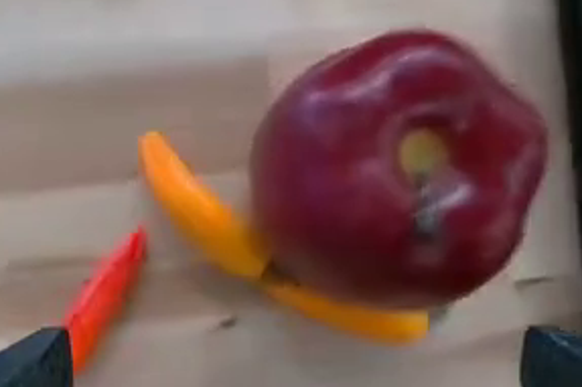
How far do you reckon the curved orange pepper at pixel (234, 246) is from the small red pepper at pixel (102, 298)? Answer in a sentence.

The curved orange pepper at pixel (234, 246) and the small red pepper at pixel (102, 298) sit about 43 millimeters from each other.

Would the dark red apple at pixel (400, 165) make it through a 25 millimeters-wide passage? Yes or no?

no

